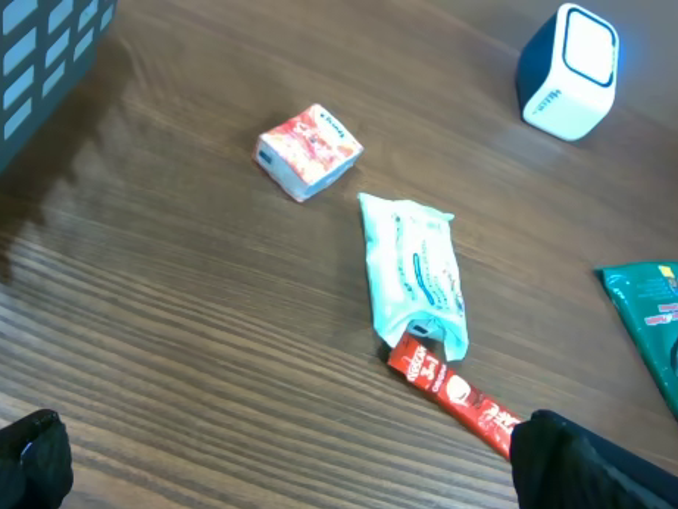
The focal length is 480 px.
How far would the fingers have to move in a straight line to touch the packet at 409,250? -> It measures 25.7 cm.
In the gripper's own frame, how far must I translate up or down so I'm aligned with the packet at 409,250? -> It's 6.6 cm down.
